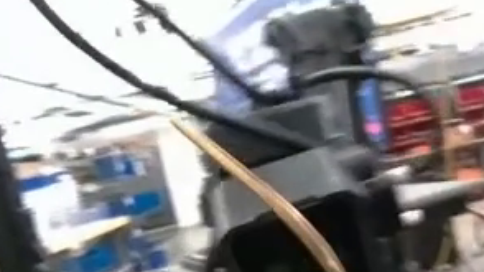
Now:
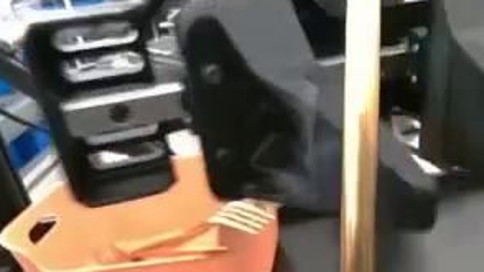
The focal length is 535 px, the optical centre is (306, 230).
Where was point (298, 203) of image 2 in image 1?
moved
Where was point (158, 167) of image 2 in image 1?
out of view
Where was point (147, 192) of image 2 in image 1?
out of view
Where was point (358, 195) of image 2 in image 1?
moved
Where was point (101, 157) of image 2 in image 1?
out of view
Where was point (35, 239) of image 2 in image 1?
out of view
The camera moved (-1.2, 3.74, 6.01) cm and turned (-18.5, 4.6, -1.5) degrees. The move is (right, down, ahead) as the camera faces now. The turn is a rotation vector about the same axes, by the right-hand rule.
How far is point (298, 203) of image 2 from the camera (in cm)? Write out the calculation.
In image 1: it moved, so can't triangulate
Estimated depth ≈ 15.4 cm
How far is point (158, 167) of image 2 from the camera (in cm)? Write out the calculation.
In image 1: out of view, so can't triangulate
Estimated depth ≈ 18.1 cm
